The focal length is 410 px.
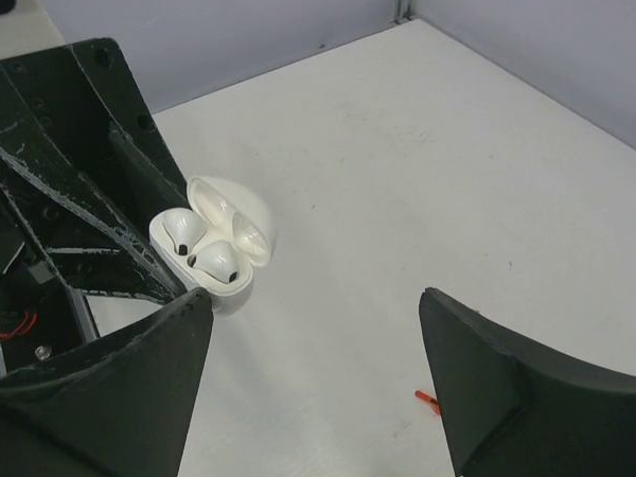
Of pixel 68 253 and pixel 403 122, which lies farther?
pixel 403 122

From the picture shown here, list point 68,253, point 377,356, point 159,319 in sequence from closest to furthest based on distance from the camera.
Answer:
point 159,319
point 68,253
point 377,356

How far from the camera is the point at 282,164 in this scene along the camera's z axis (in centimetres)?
55.8

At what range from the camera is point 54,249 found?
18.7 cm

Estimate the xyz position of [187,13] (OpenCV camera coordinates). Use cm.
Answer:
(-20.3, -34.9, 64.2)

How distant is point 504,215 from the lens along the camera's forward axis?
1.638 feet

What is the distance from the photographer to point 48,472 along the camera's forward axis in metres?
0.062

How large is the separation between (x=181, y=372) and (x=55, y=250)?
112 millimetres

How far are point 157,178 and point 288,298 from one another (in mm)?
273

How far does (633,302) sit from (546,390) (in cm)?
46.4

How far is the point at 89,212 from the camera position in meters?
0.162

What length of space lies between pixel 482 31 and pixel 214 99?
1.555 ft

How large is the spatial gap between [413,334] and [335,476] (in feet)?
0.491

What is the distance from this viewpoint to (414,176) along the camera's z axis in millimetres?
541

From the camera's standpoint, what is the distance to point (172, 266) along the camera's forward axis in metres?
0.158

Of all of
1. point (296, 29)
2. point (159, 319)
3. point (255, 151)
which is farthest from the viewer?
point (296, 29)

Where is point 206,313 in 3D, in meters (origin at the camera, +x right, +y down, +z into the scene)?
(-0.039, 0.026, 0.142)

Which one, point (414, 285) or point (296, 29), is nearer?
point (414, 285)

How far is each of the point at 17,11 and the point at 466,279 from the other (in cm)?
42.1

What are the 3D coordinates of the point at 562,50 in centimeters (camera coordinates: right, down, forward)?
(36.4, -28.1, 61.3)

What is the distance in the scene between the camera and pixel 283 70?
692 millimetres

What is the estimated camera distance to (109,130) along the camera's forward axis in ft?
0.655

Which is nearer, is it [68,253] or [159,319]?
[159,319]
